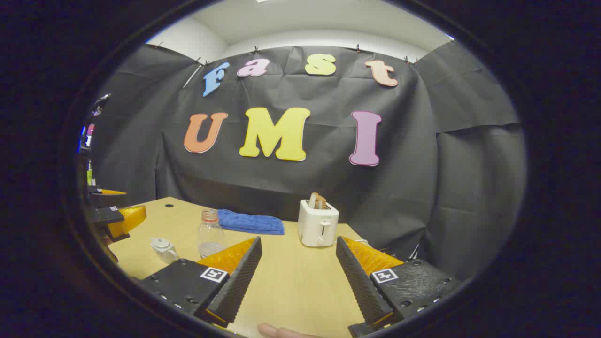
Ranking the spot at pixel column 273, row 251 and the spot at pixel column 243, row 220 by distance from the camera, which comes out farther?
the spot at pixel column 243, row 220

I need to know which is nearer the camera, the spot at pixel column 380, row 164 or the spot at pixel column 200, row 100.
the spot at pixel column 380, row 164

Along the camera's depth axis, how much farther is the spot at pixel column 188, row 121 than the spot at pixel column 377, row 68?
21.9 cm

What is the true 3D distance from the spot at pixel column 243, row 220 to the spot at pixel column 273, row 251?
25.7 cm

How far away does the spot at pixel column 414, row 99 sit from the point where this was shot?
56.2 cm

